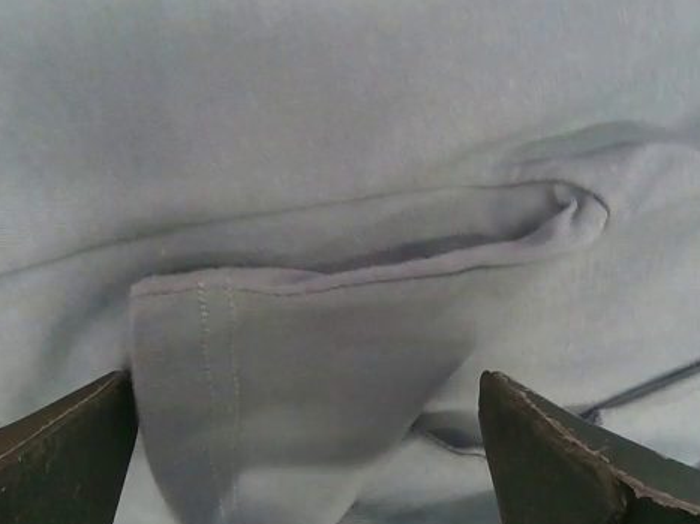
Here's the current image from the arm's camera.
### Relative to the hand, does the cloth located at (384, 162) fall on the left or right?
right

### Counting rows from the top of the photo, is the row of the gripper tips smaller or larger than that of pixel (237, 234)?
larger

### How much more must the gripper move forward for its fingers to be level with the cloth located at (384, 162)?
37 mm

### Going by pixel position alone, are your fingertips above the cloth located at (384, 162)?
no

